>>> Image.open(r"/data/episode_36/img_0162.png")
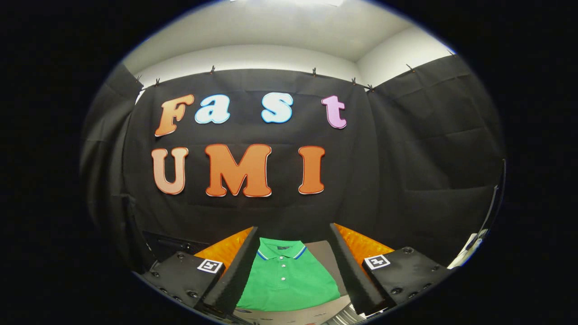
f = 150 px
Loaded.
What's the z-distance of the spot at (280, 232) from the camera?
73.6 centimetres.

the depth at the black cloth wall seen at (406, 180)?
74.3 centimetres.

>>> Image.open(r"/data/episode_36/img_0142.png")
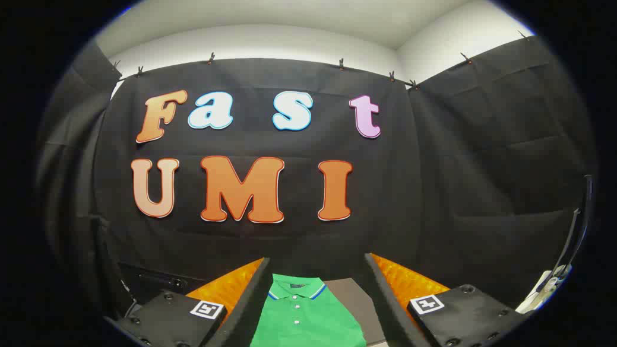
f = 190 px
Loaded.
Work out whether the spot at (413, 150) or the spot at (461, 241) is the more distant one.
The spot at (413, 150).

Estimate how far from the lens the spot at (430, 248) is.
84.4 centimetres.

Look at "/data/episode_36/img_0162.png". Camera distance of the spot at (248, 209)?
70.3 centimetres.

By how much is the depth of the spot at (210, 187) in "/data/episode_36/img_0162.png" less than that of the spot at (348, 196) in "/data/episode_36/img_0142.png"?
19.8 centimetres.

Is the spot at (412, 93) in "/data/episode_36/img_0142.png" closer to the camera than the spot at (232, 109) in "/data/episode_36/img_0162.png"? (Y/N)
N.

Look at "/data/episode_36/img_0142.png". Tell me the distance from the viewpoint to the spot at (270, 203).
76.3 centimetres.

